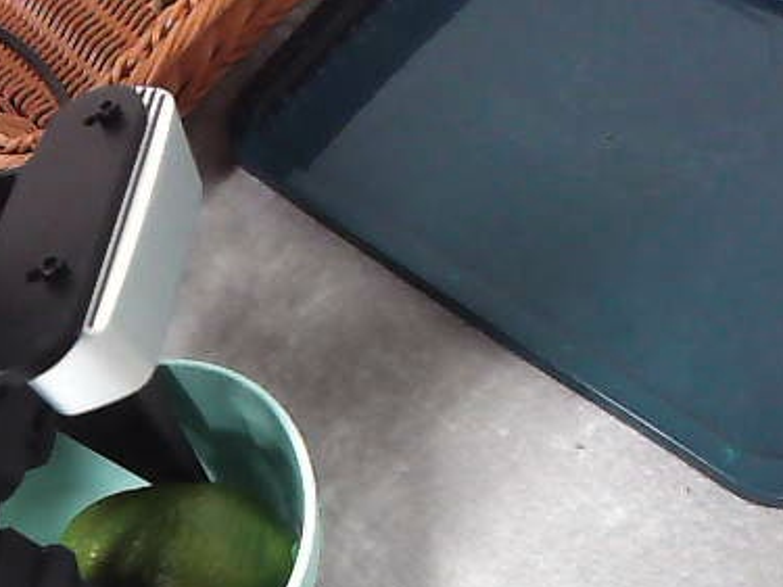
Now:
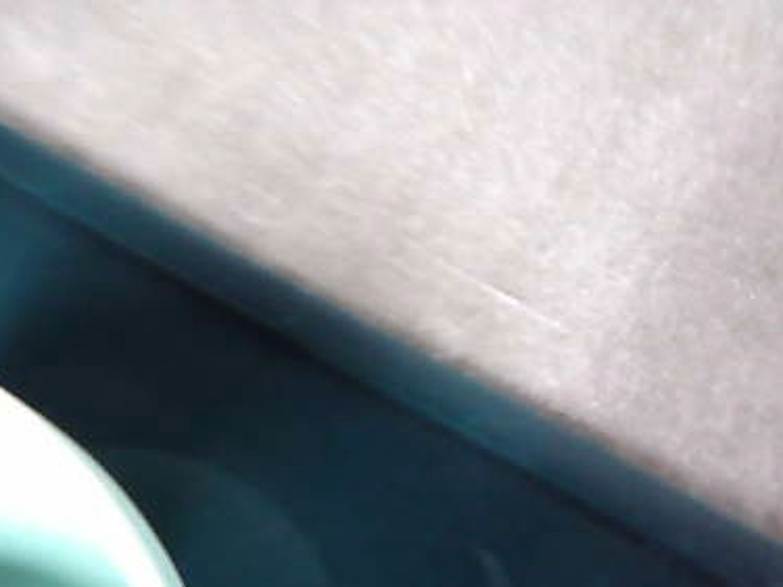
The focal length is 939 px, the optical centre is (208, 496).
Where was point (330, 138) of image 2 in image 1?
out of view
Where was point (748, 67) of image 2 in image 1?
out of view
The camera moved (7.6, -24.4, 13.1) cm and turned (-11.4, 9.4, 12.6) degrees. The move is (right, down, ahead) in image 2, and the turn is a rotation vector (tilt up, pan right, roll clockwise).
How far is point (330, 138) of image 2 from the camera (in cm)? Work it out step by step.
In image 1: out of view, so can't triangulate
Estimated depth ≈ 19.2 cm
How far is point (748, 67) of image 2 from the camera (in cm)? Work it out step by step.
In image 1: out of view, so can't triangulate
Estimated depth ≈ 17.7 cm
